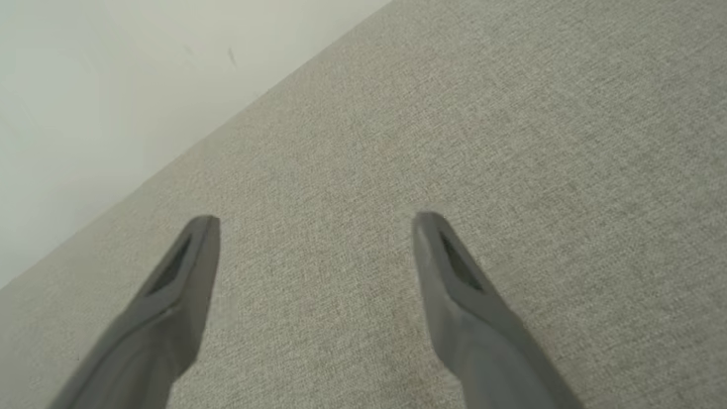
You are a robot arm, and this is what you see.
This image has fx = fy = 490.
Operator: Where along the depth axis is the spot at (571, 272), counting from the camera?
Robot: Around 0.163 m.
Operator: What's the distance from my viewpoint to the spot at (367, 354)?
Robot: Around 0.185 m.
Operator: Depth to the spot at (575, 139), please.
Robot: Around 0.194 m.
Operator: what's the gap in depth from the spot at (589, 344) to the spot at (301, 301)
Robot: Around 0.070 m.
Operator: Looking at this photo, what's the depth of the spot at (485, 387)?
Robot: Around 0.073 m.
